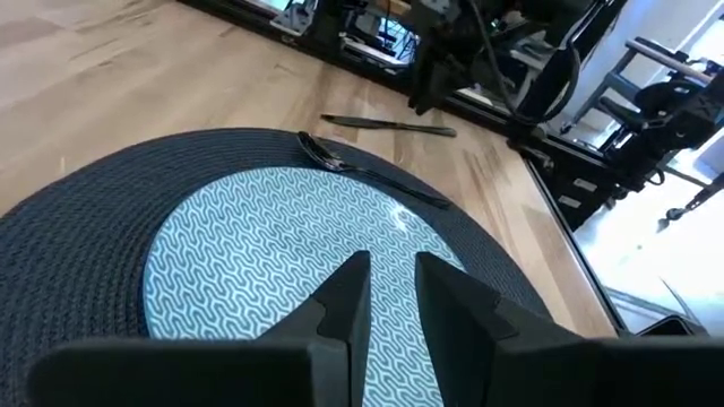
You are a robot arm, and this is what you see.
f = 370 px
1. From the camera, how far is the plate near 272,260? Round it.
23 centimeters
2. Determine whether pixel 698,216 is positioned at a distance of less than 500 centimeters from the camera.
yes
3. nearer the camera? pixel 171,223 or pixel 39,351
pixel 39,351
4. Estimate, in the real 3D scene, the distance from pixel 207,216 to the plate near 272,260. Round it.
5 centimeters
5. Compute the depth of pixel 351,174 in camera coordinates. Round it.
36 centimeters
